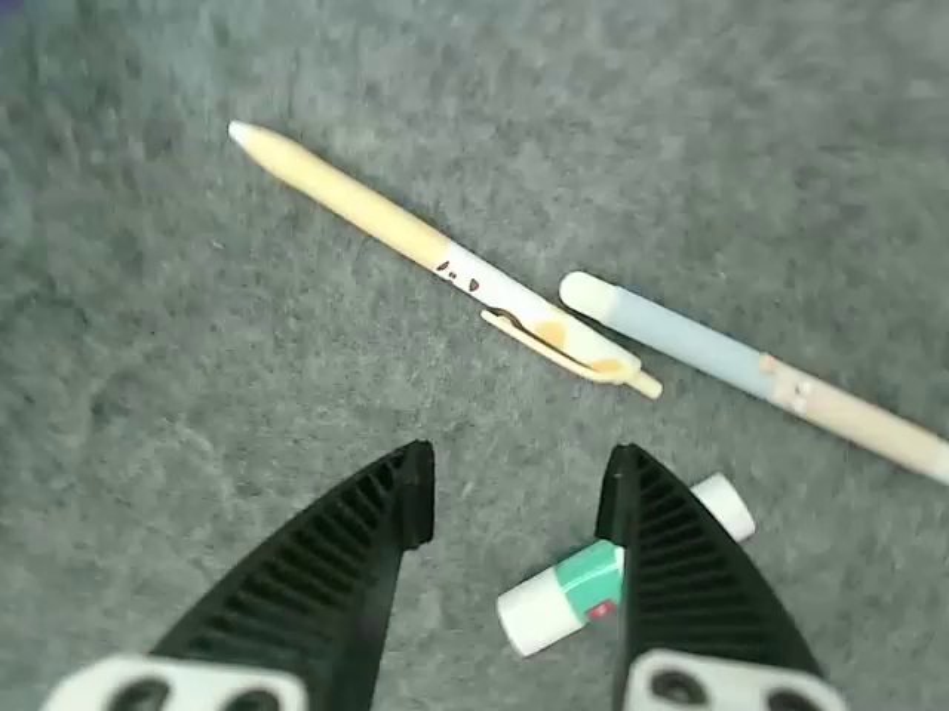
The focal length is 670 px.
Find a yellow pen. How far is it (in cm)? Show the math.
Pixel: (432, 252)
Edges: (228, 128), (654, 397)
Apparent span = sqrt((654 - 228)^2 + (397 - 128)^2) = 504 px
True span: about 14.8 cm
Depth = focal length * true span / apparent span = 670 * 14.8 / 504 = 19.7 cm
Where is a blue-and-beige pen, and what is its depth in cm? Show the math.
Pixel: (742, 363)
Edges: (750, 393), (768, 354)
Apparent span = sqrt((768 - 750)^2 + (393 - 354)^2) = 43 px
True span: about 1.3 cm
Depth = focal length * true span / apparent span = 670 * 1.3 / 43 = 20.3 cm
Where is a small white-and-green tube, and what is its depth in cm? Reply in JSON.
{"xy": [586, 585], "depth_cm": 20.3}
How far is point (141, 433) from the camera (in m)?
0.203
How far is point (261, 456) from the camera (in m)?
0.207
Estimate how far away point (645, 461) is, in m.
0.124
